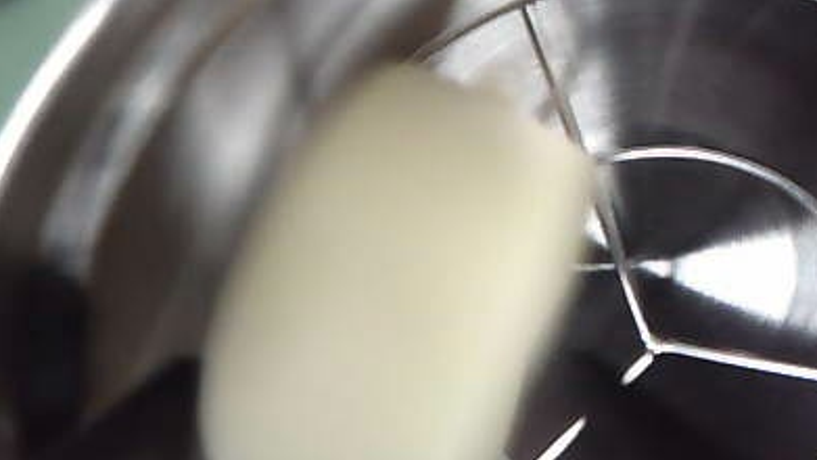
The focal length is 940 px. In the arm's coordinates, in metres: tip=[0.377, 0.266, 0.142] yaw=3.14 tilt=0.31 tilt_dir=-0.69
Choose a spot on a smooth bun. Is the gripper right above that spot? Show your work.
Smooth bun: at (398, 318)
Spot straight below the gripper: (387, 386)
Offset right in the image ≈ 0.005 m
Offset up in the image ≈ 0.016 m
Image right, in the arm's axes = (cos(yaw), sin(yaw)) = (cos(3.14), sin(3.14)) = (-1.000, 0.002)
Image up, in the arm's axes = (-sin(yaw), cos(yaw)) = (-0.002, -1.000)
Move = offset right × image right + offset up × image up = 0.005 × (-1.000, 0.002) + 0.016 × (-0.002, -1.000) = (-0.005, -0.016) m
Goal = tip + move = (0.377, 0.266) + (-0.005, -0.016) = (0.372, 0.250) m
Distance to move = √((-0.005)² + (-0.016)²) = 0.017 m
Lined up (within 0.02 m)? 0.017 < 0.02, so yes
